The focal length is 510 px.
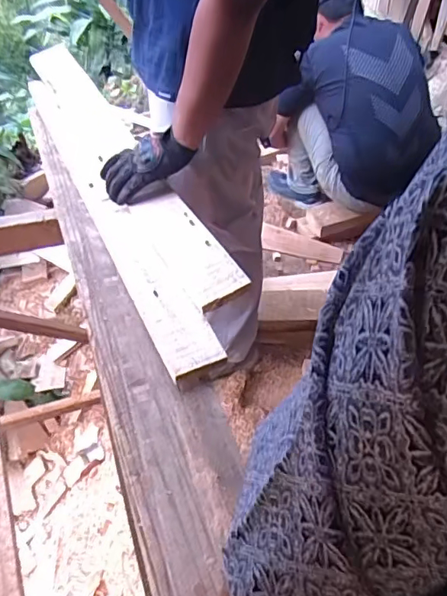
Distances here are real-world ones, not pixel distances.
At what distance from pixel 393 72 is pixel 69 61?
1.022 meters

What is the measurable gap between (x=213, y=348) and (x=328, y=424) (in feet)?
1.834

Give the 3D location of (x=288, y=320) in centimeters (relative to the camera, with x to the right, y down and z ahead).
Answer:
(19.7, 6.9, 154.9)

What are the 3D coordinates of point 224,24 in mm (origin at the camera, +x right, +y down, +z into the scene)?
(2, -394, 747)

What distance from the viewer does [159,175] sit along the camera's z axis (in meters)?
0.941

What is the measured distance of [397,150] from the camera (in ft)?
5.943

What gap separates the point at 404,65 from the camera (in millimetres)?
1663

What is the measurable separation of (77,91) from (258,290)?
658mm

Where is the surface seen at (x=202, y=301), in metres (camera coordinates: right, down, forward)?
(-0.033, 0.006, 0.810)

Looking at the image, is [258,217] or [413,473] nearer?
[413,473]

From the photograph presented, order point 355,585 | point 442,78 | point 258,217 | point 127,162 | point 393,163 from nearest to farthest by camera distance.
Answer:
point 355,585 < point 127,162 < point 258,217 < point 393,163 < point 442,78

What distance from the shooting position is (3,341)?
5.669ft

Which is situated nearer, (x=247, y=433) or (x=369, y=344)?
(x=369, y=344)

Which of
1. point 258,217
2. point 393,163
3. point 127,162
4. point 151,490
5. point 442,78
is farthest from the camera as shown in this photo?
point 442,78

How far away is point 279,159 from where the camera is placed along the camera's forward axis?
231.9cm

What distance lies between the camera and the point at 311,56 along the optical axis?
5.640 feet

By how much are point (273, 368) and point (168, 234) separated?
773mm

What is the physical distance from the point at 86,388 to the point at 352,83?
50.85 inches

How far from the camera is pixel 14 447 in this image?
1.653 meters

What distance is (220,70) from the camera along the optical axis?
0.826m

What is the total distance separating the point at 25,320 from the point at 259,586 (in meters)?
1.223

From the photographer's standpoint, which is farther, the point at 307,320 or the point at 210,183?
the point at 307,320

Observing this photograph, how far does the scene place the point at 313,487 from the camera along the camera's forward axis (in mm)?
212
